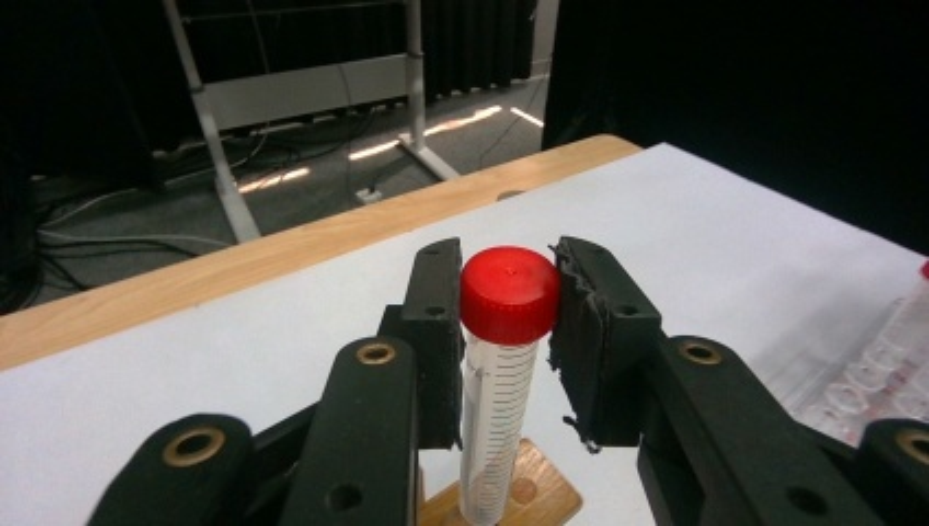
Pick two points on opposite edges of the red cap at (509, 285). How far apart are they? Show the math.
Physical size ≈ 1.9 cm
Edges: (509, 246), (509, 345)
Size in the image = 345 - 246 = 99 px
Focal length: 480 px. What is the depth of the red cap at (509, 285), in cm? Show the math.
Depth = focal length * physical size / size in the image = 480 * 1.9 / 99 = 9.2 cm
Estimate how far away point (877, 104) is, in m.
0.863
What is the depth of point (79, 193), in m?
1.692
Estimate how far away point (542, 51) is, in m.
2.686
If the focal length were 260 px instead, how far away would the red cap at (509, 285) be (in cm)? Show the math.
Depth = focal length * physical size / size in the image = 260 * 1.9 / 99 = 5.0 cm
